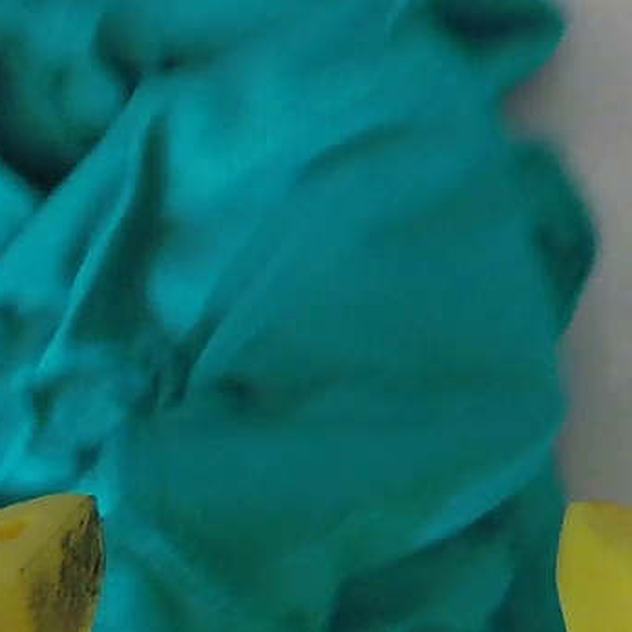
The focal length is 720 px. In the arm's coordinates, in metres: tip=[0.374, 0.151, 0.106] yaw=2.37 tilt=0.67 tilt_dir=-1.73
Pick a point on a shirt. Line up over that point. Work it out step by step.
Shirt: pixel (289, 294)
Spot straight below the gripper: (447, 460)
Offset right in the image: about -0.033 m
Offset up in the image: about 0.034 m
Image right, in the arm's axes = (cos(yaw), sin(yaw)) = (cos(2.37), sin(2.37)) = (-0.717, 0.697)
Image up, in the arm's axes = (-sin(yaw), cos(yaw)) = (-0.697, -0.717)
Move = offset right * image right + offset up * image up = -0.033 * (-0.717, 0.697) + 0.034 * (-0.697, -0.717) = (0.000, -0.047) m
New position = tip + move = (0.374, 0.151) + (0.000, -0.047) = (0.374, 0.104) m
Distance to move = sqrt(0.000^2 + (-0.047)^2) = 0.047 m
Lined up to begin with (within 0.02 m)? 0.047 >= 0.02, so no
